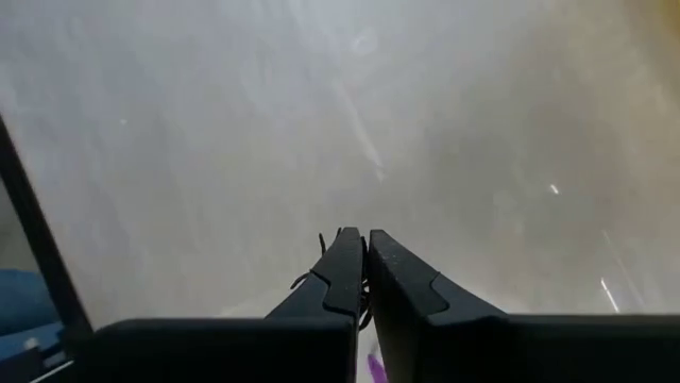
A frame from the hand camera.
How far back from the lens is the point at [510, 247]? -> Around 13.1 cm.
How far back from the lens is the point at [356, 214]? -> Around 14.8 cm.
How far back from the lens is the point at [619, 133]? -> Around 11.9 cm.
